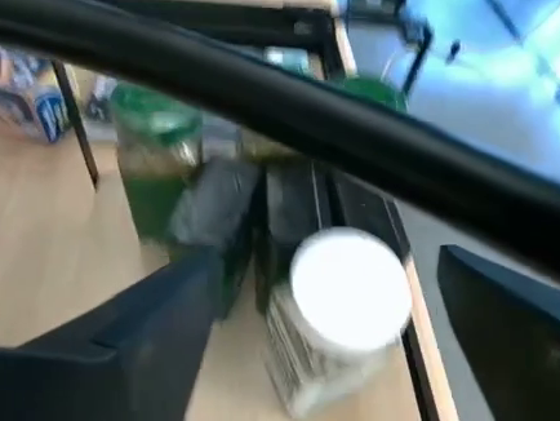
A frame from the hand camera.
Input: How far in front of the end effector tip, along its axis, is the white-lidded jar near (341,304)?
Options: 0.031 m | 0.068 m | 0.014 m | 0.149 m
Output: 0.031 m
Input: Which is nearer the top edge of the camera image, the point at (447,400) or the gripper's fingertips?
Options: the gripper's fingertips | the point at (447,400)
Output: the gripper's fingertips
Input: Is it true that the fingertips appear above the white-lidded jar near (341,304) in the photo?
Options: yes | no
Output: yes
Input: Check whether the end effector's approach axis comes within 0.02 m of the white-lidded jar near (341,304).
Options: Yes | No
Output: No
